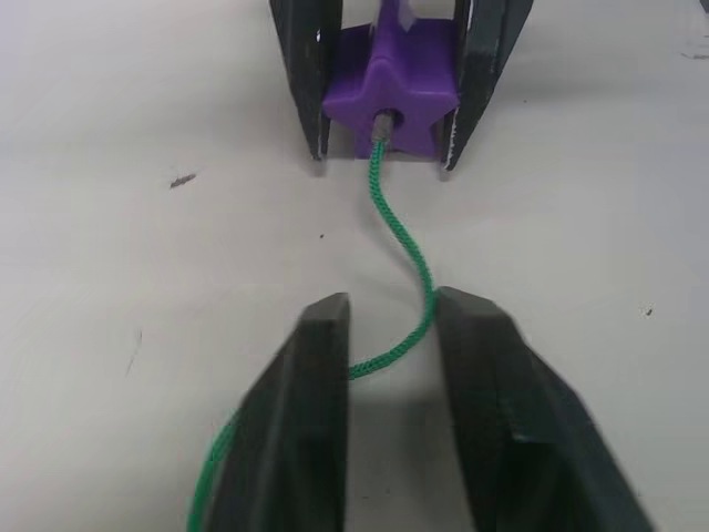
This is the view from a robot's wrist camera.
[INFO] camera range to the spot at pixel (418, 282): 10.4 cm
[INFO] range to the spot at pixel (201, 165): 12.5 cm
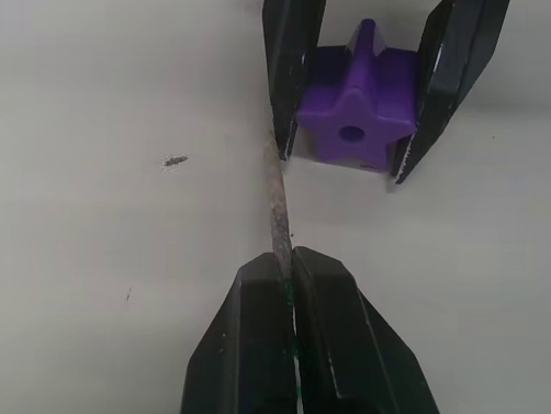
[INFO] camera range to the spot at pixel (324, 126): 12.1 cm
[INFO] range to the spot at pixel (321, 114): 11.8 cm
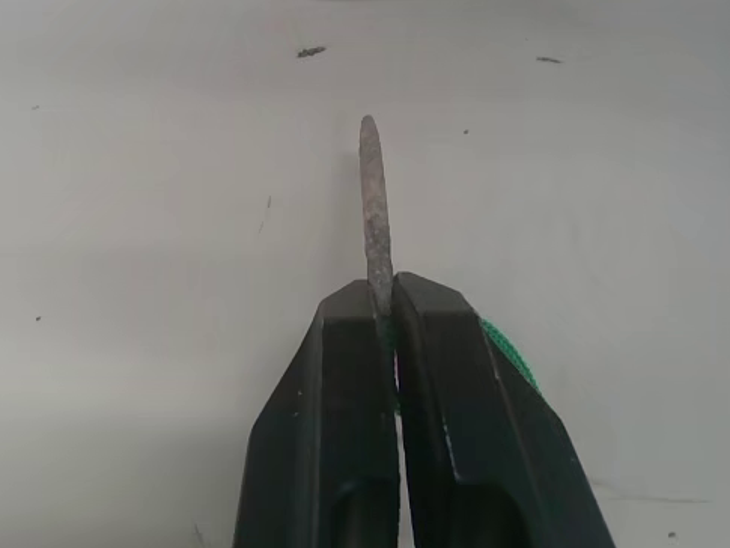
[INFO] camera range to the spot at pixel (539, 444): 6.5 cm
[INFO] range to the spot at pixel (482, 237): 12.3 cm
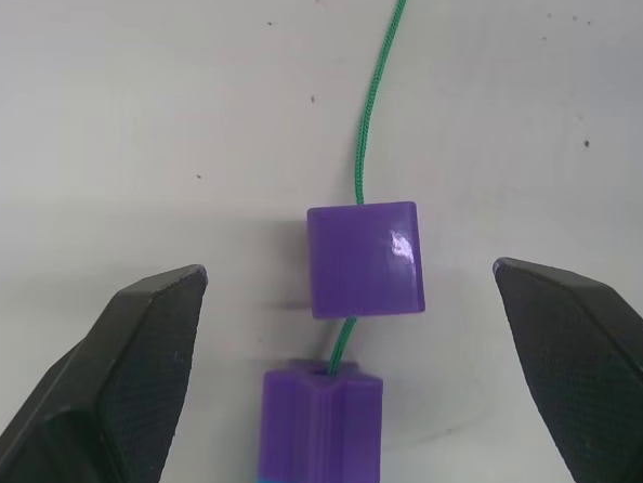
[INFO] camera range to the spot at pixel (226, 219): 12.7 cm
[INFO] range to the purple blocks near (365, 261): 10.1 cm
